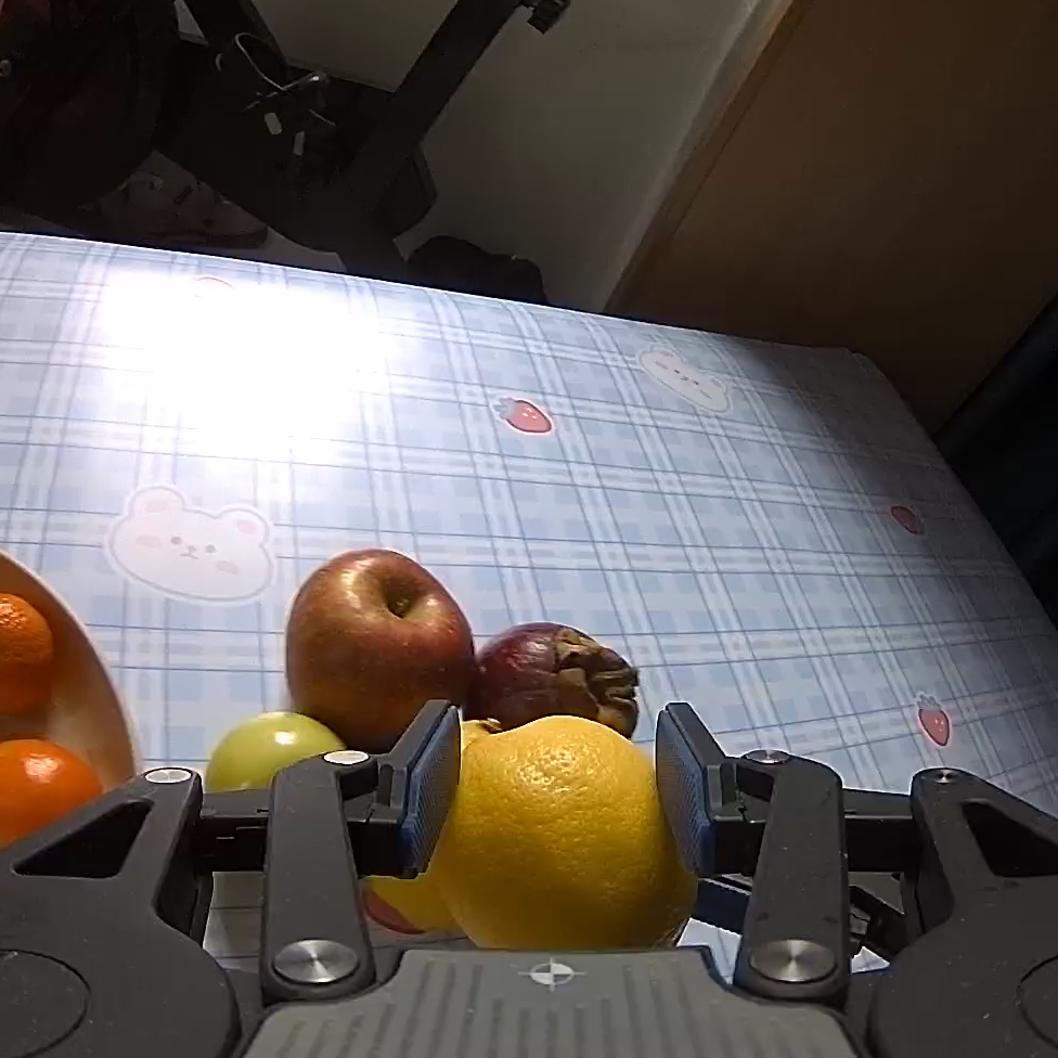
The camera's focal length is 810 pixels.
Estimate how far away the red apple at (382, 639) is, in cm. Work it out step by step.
Actual size ≈ 5.9 cm
Endpoints: (292, 696), (450, 597)
Apparent size = √((450 - 292)² + (696 - 597)²) = 186 px
Depth = focal length × actual size / apparent size = 810 × 5.9 / 186 = 25.7 cm
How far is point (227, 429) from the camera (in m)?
0.330
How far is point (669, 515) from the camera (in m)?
0.409
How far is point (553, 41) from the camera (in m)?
1.036
